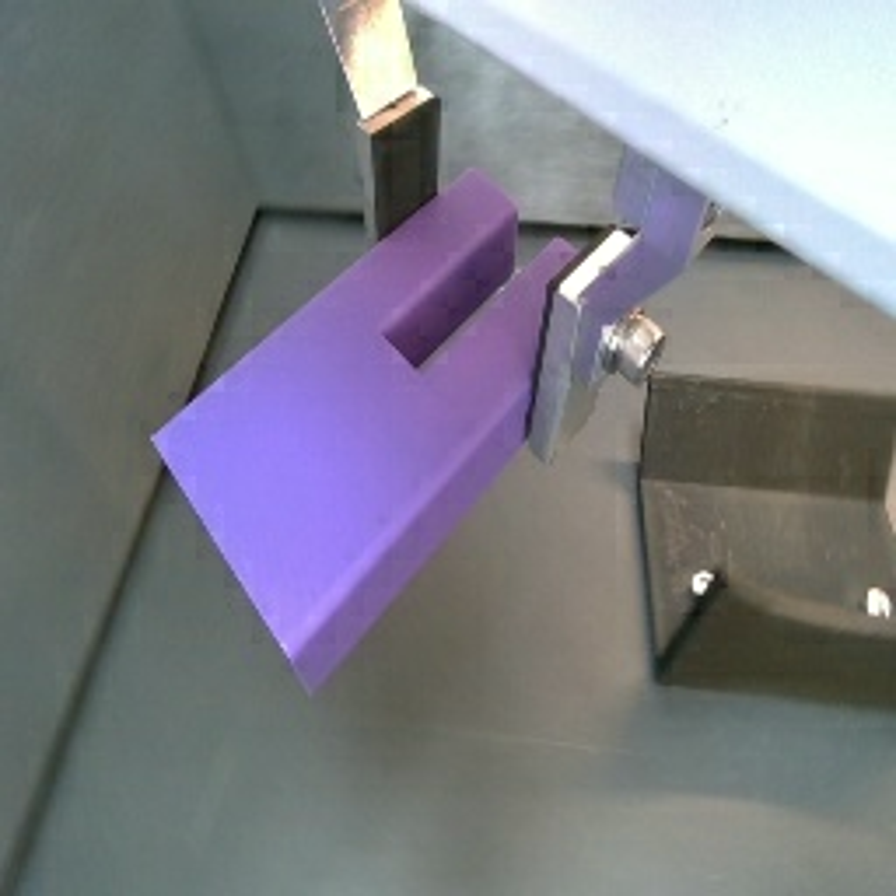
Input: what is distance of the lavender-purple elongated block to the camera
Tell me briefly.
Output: Estimated at 12.4 centimeters.
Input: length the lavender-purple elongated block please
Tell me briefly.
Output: It's about 10.6 centimeters long.
